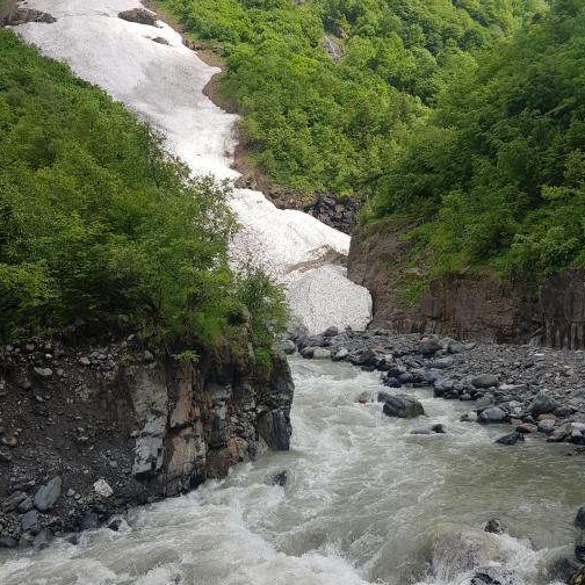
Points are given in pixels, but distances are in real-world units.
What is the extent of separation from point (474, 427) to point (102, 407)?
9.27 meters

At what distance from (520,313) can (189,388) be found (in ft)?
46.5

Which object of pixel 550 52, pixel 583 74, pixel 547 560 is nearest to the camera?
pixel 547 560

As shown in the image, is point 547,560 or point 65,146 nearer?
point 547,560

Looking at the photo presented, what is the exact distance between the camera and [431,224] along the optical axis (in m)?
29.0

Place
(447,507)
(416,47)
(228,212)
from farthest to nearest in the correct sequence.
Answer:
(416,47) → (228,212) → (447,507)

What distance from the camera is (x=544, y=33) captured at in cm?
3300

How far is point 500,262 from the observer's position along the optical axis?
75.3 ft

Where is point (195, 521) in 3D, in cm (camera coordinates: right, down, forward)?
(-173, 407, 1074)

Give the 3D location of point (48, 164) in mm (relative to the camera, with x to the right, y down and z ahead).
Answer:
(-8099, -4254, 19589)

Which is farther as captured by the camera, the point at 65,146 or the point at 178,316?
the point at 65,146

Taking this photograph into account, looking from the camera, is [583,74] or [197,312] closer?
[197,312]

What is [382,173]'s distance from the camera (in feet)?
135

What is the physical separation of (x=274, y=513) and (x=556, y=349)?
13.0 metres

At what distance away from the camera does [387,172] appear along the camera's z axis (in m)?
36.7

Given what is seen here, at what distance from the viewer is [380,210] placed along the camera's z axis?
3361 cm

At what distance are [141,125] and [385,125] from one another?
109 feet

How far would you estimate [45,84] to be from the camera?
3715 cm

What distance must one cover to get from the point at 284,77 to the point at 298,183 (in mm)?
15629

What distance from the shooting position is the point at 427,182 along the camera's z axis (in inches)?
1219

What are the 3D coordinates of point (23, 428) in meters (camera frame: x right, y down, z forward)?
(-4.76, 2.41, 10.60)

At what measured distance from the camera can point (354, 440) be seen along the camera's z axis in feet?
48.3

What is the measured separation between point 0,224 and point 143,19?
209ft
